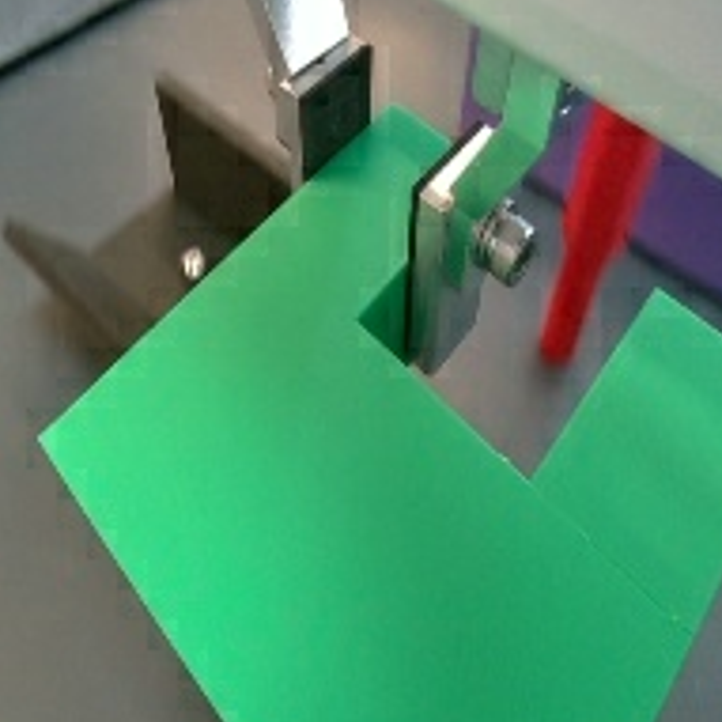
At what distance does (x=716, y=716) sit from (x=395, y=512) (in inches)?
5.64

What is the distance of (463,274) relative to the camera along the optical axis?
0.127 m

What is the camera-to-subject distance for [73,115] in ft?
1.102

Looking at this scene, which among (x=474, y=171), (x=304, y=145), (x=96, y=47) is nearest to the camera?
(x=474, y=171)

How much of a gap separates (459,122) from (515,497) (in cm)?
26.5

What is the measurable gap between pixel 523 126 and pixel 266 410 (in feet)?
0.204

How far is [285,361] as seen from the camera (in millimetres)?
120

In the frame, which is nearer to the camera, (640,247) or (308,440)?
(308,440)

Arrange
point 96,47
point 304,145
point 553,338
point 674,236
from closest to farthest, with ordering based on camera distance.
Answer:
point 304,145, point 553,338, point 674,236, point 96,47

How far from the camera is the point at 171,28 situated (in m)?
0.387

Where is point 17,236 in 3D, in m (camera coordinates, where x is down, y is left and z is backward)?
(-0.037, 0.135, -0.230)

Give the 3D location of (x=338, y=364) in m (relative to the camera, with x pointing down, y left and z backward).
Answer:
(0.001, 0.005, -0.119)

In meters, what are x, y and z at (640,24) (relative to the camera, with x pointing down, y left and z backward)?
(-0.027, -0.030, -0.066)

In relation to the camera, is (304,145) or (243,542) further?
(304,145)

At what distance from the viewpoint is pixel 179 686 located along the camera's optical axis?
18.0cm

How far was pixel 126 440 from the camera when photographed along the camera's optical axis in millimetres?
113

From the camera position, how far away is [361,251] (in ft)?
0.436

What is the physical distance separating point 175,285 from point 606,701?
0.218m

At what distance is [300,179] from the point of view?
145 millimetres

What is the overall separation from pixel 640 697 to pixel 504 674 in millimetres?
21

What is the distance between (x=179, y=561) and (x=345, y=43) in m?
0.097

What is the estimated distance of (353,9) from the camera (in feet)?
1.327

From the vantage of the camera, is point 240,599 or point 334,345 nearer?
point 240,599
